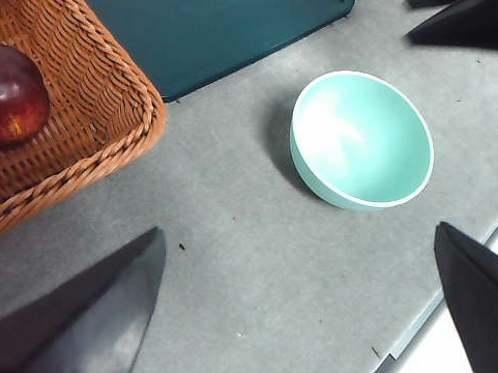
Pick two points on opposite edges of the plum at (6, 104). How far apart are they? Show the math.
Real size ≈ 6.7 cm
Edge pixels: (6, 45), (6, 149)
Size in pixels = 149 - 45 = 104 px
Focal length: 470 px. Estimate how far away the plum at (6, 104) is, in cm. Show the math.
Depth = focal length * real size / size in pixels = 470 * 6.7 / 104 = 30.3 cm
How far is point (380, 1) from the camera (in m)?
0.545
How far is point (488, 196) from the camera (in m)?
0.451
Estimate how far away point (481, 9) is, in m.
0.299
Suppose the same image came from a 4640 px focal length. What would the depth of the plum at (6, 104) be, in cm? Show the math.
Depth = focal length * real size / size in pixels = 4640 * 6.7 / 104 = 298.9 cm
